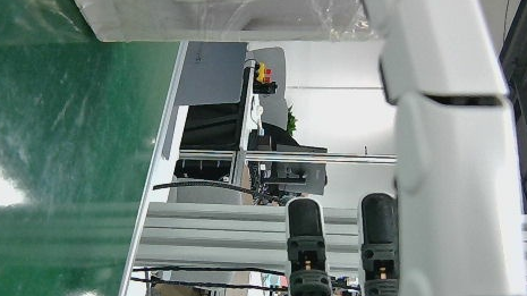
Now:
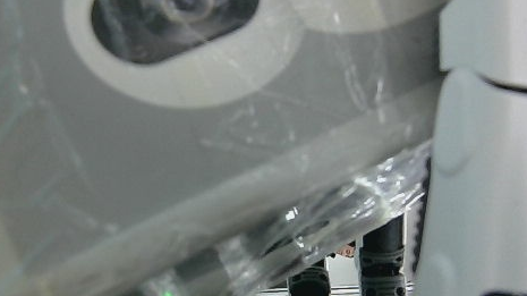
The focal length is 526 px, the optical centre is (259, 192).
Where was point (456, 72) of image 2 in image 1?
moved
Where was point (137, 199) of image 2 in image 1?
out of view
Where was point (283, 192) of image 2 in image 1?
out of view
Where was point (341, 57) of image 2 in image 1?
out of view
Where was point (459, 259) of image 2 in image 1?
moved
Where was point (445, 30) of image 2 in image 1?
moved
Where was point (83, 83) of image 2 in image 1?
out of view
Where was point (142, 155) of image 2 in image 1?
out of view
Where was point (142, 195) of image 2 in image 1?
out of view
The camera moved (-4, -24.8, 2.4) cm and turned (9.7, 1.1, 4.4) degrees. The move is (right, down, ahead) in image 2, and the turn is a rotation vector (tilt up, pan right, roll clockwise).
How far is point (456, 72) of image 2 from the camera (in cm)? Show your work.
In image 1: it moved, so can't triangulate
Depth ≈ 9.7 cm
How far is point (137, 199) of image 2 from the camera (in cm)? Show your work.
In image 1: out of view, so can't triangulate
Depth ≈ 10.3 cm
